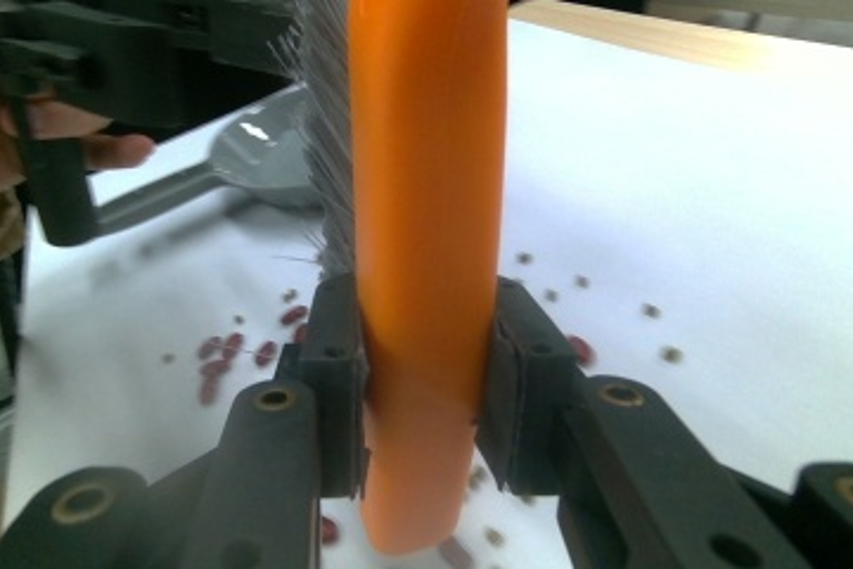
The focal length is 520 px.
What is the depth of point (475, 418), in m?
0.091
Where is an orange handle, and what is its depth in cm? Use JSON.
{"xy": [427, 43], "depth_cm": 6.6}
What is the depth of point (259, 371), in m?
0.260
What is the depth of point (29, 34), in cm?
12.3
